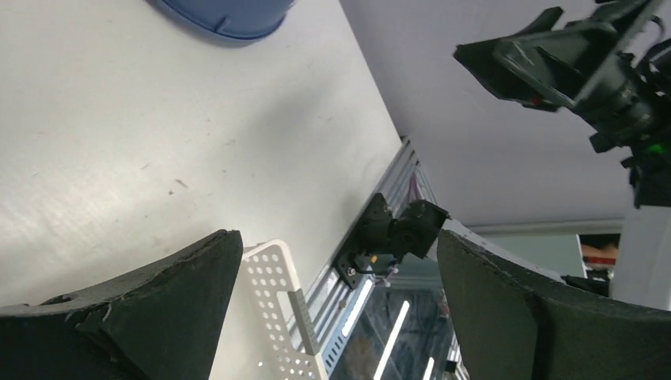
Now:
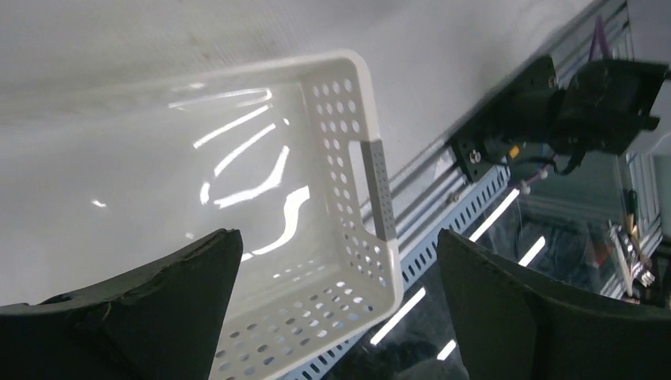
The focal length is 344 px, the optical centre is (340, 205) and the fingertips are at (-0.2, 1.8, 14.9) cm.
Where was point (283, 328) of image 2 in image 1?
out of view
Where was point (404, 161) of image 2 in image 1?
[307, 287]
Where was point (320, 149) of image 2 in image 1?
[252, 297]
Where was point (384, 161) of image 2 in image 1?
[305, 300]
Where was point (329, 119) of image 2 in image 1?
[260, 277]
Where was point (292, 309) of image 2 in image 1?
out of view
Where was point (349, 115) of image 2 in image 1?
[276, 275]
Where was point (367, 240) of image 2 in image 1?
[299, 357]
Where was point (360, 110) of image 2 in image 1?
[285, 272]
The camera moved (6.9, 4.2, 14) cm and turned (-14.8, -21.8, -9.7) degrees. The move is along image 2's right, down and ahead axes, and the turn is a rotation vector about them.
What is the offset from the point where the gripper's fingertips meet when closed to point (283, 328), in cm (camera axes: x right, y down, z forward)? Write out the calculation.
Match in image 1: out of view, so can't triangulate
Estimated depth: about 29.2 cm
Right of the camera = (x - centre x) * depth / focal length = (283 - 340) * 29.2 / 344 = -4.8 cm
Down from the camera = (y - centre y) * depth / focal length = (328 - 205) * 29.2 / 344 = 10.4 cm
Offset = (right, down, depth) - fingertips = (-4.8, 10.4, 29.2) - (-0.2, 1.8, 14.9) = (-4.6, 8.6, 14.3) cm
Between the fingers? no
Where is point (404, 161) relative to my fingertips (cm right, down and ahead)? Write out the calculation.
Match in image 1: (307, 287)
Lens distortion: small
Without the rotation = (307, 287) rotated by (14.8, 21.8, 9.7) degrees = (434, 202)
Parallax in y = 202 - 161 = 41 px
Pixels from centre = 202 - 205 = -3 px
Depth = (focal length * move down - pixels from centre * move ahead) / parallax = (344 * 4.2 - (-3) * 14) / 41 = (1444.8 - (-42)) / 41 = 1486.8 / 41 = 36.3 cm
Right of the camera = (x - centre x) * depth / focal length = (404 - 340) * 36.3 / 344 = 6.8 cm
Down from the camera = (y - centre y) * depth / focal length = (161 - 205) * 36.3 / 344 = -4.6 cm
Offset = (right, down, depth) - fingertips = (6.8, -4.6, 36.3) - (-0.2, 1.8, 14.9) = (7.0, -6.4, 21.4) cm
Between the fingers? no
